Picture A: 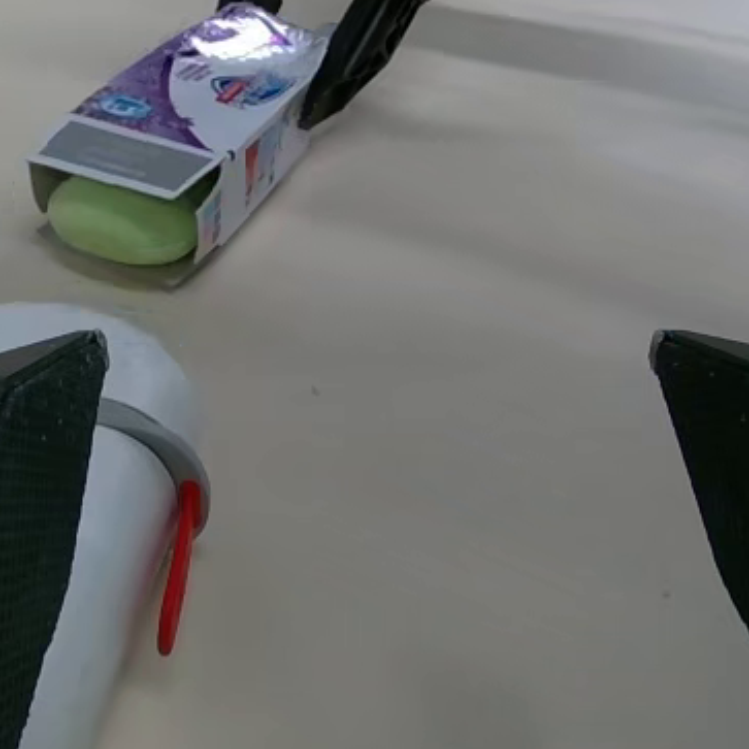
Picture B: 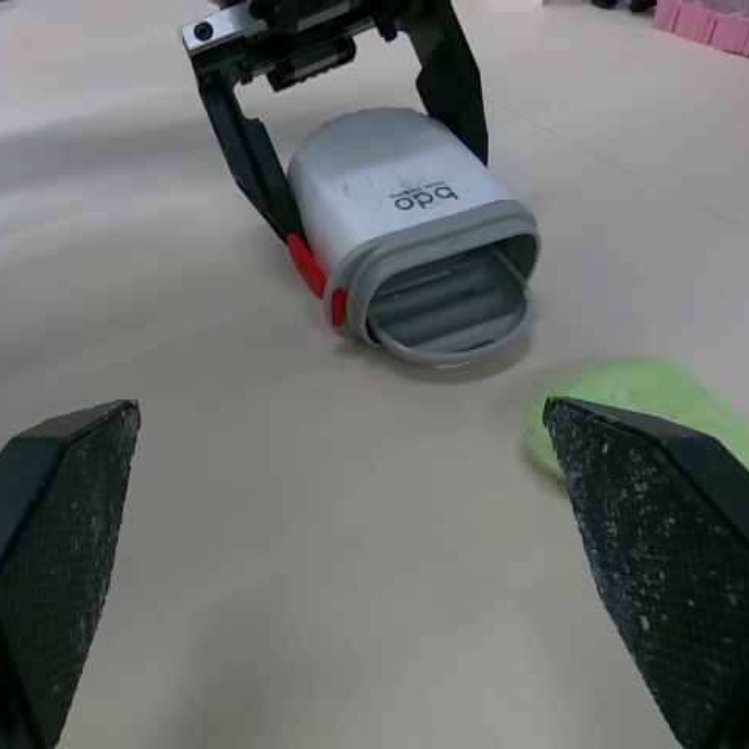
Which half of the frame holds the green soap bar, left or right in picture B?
right

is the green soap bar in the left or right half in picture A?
left

